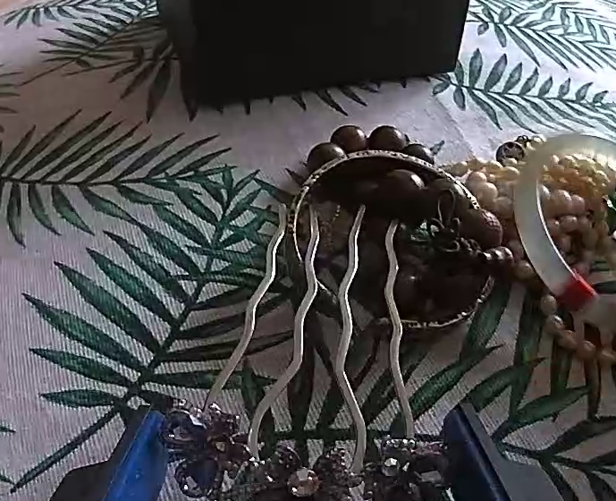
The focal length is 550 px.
Please tell me the depth of pixel (558,365) as seen from the camera. Roughly is fine. Reply in plain English.
=> From the viewpoint of this photo, pixel (558,365) is 0.14 m away.
From where this photo was taken, how far away is pixel (545,195)? Roughly is fine. Reply in plain English.
=> The depth at pixel (545,195) is 0.16 m.
what depth is pixel (279,54) at
Roughly is fine. Reply in plain English.
=> The depth of pixel (279,54) is 0.21 m.
Tell me if pixel (236,157) is nearer to the camera than 0.13 m.
=> Nope.
How far away does pixel (468,87) sit from the point where this was shot? Roughly is fine. Reply in plain English.
=> The image puts pixel (468,87) at a depth of 0.25 m.
Give the 3D distance separating pixel (279,54) and pixel (558,365). Roughly is fine. Reply in plain English.
=> A straight line from pixel (279,54) to pixel (558,365) would be 0.16 m long.
is pixel (504,188) closer than 0.12 m to the camera
=> Nope.
